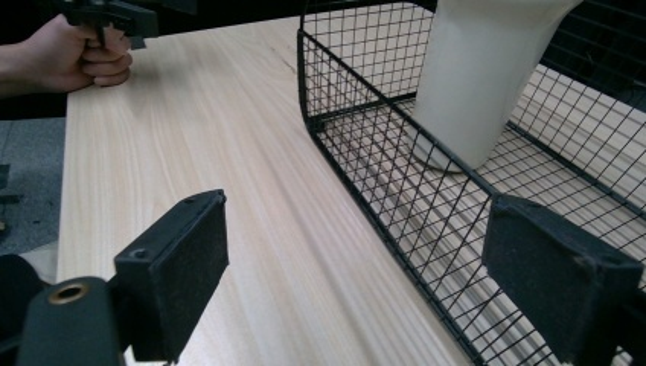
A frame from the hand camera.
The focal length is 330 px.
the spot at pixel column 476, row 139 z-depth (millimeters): 269
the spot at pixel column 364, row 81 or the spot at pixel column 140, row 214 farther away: spot at pixel column 140, row 214
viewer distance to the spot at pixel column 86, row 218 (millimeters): 255
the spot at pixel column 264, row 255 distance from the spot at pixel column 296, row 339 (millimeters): 64
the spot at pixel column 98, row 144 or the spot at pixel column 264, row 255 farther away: spot at pixel column 98, row 144
